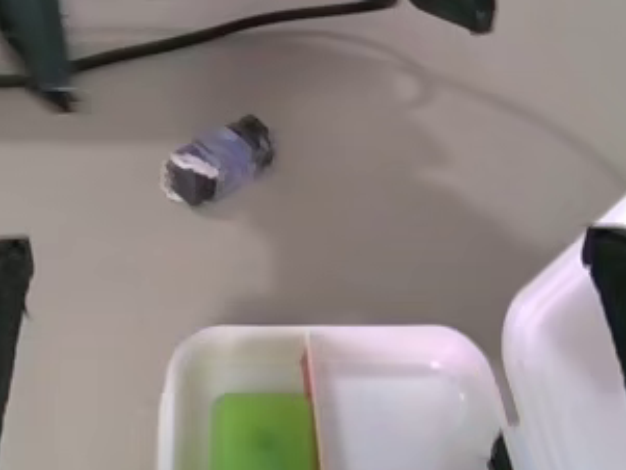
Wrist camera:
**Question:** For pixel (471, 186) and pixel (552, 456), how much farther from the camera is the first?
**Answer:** 0.096 m.

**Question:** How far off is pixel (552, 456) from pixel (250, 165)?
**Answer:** 0.137 m.

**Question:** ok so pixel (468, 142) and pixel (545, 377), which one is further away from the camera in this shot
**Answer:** Pixel (468, 142).

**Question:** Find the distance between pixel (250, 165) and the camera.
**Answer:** 0.286 m.

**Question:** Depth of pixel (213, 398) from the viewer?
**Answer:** 0.227 m.

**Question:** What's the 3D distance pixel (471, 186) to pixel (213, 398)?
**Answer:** 0.128 m.

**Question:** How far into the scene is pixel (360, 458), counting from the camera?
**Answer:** 0.227 m.

